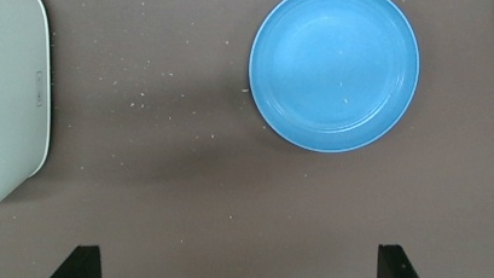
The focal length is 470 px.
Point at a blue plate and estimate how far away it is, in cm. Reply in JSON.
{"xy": [335, 57], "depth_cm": 55.3}
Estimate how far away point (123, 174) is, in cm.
56.0
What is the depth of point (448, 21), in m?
0.563
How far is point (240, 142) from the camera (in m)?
0.567
